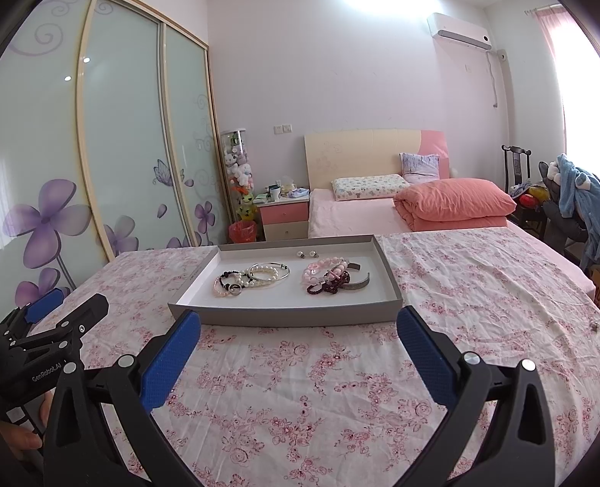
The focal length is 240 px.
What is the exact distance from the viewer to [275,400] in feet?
0.640

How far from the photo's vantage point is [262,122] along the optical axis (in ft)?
6.915

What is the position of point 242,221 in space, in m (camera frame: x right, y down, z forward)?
(-0.557, -0.218, 2.252)

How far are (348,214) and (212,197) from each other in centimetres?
127.3

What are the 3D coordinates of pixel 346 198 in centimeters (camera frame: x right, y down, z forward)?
(36.6, -35.7, 183.4)

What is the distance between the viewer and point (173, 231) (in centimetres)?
148.7

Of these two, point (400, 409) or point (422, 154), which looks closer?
point (400, 409)

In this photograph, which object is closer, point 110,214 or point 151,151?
point 110,214

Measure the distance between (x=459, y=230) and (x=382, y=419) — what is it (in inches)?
19.48

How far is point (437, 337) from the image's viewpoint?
0.245 ft

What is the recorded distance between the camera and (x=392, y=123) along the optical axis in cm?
201.1

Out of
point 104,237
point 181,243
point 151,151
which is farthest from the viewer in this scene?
point 181,243

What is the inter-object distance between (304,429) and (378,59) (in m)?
2.671

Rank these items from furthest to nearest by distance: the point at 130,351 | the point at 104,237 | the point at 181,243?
1. the point at 181,243
2. the point at 104,237
3. the point at 130,351

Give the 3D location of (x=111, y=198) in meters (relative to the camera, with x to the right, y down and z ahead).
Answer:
(-0.968, -0.231, 0.912)

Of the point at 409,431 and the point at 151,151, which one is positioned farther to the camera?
the point at 151,151

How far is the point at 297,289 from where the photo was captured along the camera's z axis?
368 millimetres

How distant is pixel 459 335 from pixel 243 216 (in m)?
2.216

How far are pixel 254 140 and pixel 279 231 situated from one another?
958mm

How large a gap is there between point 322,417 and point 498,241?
1.717 ft

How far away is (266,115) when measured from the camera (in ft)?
6.795

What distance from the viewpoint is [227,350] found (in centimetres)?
26.2

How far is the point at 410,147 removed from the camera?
6.608ft
